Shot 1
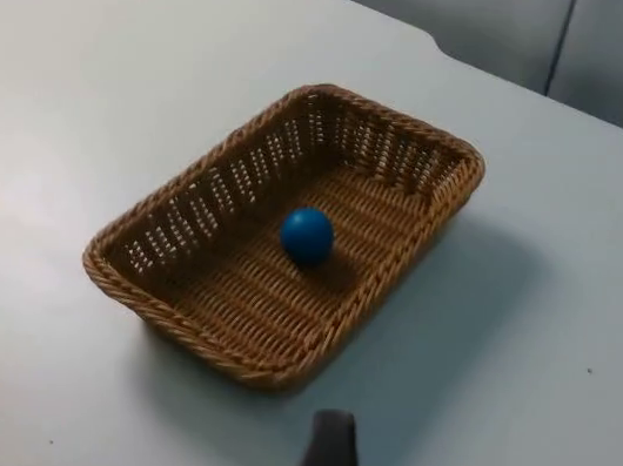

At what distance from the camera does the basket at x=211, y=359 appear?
45.3 centimeters, roughly.
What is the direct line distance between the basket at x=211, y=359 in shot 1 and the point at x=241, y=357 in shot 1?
About 1.9 centimeters.
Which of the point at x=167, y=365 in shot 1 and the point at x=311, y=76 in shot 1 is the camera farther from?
That would be the point at x=311, y=76 in shot 1.
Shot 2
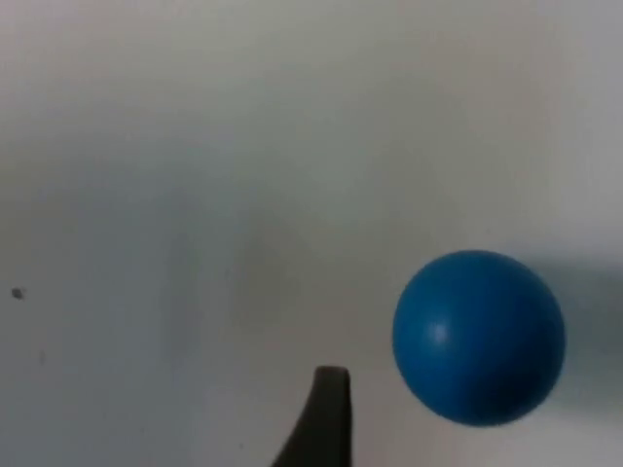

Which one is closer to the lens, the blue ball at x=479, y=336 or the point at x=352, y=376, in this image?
The blue ball at x=479, y=336 is closer.
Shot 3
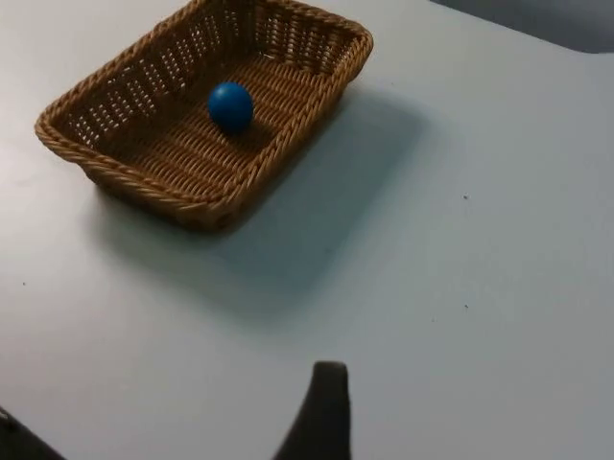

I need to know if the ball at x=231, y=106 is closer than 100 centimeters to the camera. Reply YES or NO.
YES
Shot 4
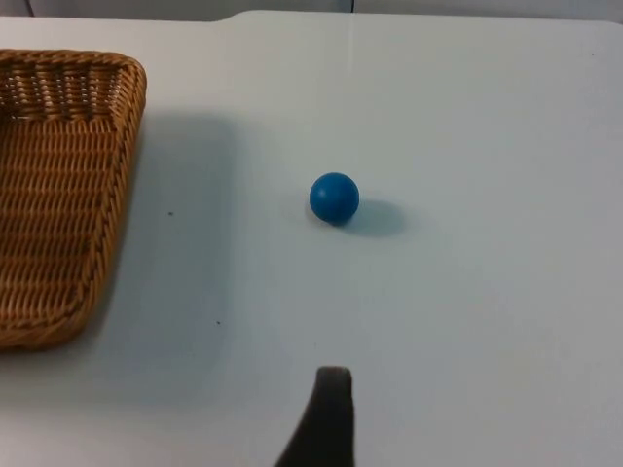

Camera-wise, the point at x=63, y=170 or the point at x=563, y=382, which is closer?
The point at x=563, y=382.
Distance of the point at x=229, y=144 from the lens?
I'd estimate 58.2 centimeters.
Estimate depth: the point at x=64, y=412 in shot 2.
20.6 centimeters.
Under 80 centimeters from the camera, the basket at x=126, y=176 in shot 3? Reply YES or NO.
YES
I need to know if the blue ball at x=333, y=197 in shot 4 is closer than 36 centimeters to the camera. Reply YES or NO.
NO
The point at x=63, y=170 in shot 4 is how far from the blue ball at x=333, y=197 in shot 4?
Approximately 24.5 centimeters.
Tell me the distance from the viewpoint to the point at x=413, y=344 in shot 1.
Depth: 54.1 centimeters.
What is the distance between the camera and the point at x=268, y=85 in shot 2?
Roughly 19.0 centimeters from the viewpoint.
